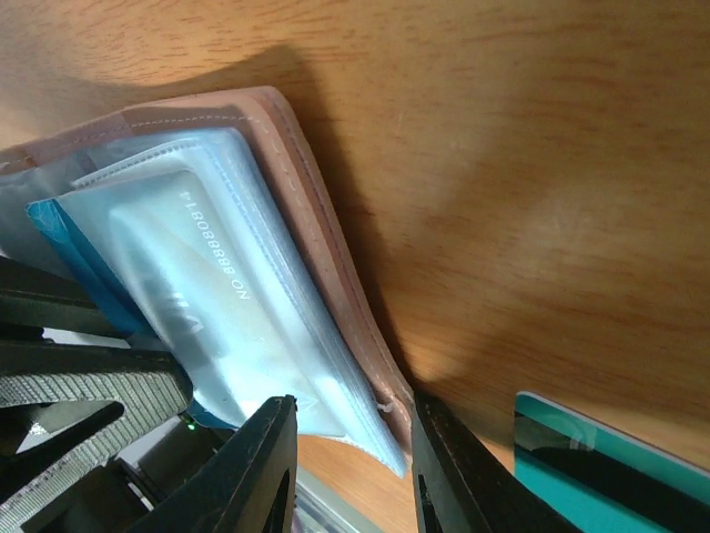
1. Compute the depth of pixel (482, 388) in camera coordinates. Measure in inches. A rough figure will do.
Pixel (482, 388) sits about 3 in away.
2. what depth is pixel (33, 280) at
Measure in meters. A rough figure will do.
It's roughly 0.12 m from the lens.
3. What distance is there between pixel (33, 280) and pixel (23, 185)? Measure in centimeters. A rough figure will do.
Estimated: 3 cm.
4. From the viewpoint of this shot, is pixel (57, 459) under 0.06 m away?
no
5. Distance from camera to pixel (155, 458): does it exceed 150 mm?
yes
